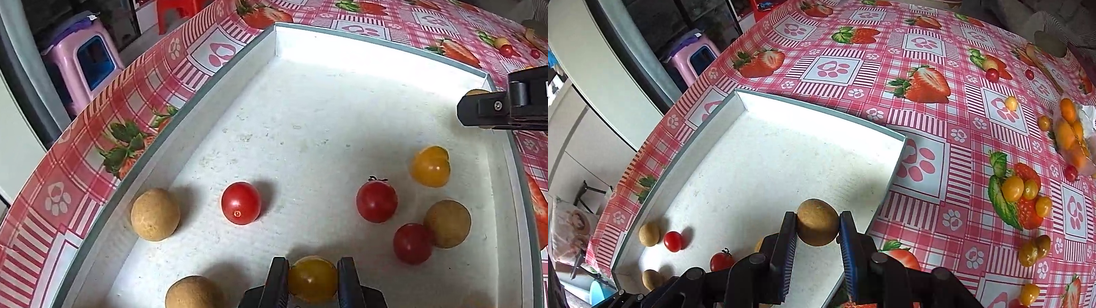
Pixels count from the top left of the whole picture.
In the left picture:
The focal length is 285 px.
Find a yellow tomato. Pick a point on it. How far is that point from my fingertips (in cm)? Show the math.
Where the fingertips would meet: pixel (312, 267), depth ≈ 13.1 cm
Yellow tomato: pixel (313, 280), depth ≈ 10.8 cm
Forward = object depth - fingertip depth = 10.8 - 13.1 = -2.3 cm
Right of the fingertips ≈ 0.0 cm
Down from the fingertips ≈ -0.1 cm
Straight-line distance = √(forward² + right² + down²) = √((-2.3)² + 0.0² + (-0.1)²) = 2.3 cm
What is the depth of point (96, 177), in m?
0.14
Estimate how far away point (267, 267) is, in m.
0.13
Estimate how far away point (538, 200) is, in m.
0.17
